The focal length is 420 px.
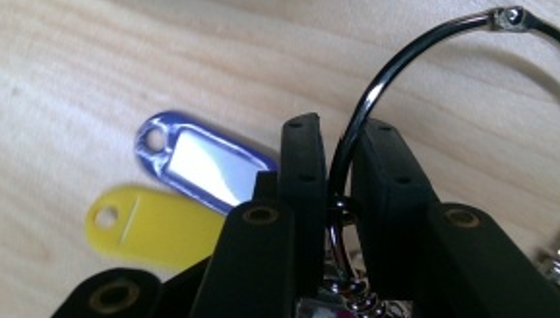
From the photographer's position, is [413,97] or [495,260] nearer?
[495,260]

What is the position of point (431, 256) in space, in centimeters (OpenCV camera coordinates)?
(2.4, 1.5, 6.6)

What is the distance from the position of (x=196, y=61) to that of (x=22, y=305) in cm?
9.8

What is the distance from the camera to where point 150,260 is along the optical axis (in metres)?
0.136

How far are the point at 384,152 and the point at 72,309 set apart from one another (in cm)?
5.9

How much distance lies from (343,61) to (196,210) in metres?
0.064

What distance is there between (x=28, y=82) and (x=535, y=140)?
155 millimetres

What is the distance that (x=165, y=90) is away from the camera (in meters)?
0.128

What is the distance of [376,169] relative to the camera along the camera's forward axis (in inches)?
3.07

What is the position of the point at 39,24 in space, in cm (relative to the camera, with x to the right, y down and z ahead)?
(-7.2, -4.1, 12.8)

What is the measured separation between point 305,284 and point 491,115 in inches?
3.18

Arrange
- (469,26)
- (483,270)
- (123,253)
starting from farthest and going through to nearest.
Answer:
(123,253), (469,26), (483,270)

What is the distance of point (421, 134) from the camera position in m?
0.124

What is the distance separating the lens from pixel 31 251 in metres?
0.140

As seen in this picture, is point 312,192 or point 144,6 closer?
point 312,192

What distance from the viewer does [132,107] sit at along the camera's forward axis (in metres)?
0.130

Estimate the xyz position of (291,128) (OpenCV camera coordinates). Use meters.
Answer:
(0.003, -0.007, 0.099)

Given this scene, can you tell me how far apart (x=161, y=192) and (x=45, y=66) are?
5.2 centimetres

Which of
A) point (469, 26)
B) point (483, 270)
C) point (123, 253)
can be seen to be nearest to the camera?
point (483, 270)

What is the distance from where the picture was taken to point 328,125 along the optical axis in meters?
0.125

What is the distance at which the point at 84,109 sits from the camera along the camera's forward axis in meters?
0.131

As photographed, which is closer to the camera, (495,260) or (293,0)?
(495,260)

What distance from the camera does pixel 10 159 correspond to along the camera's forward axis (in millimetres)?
136
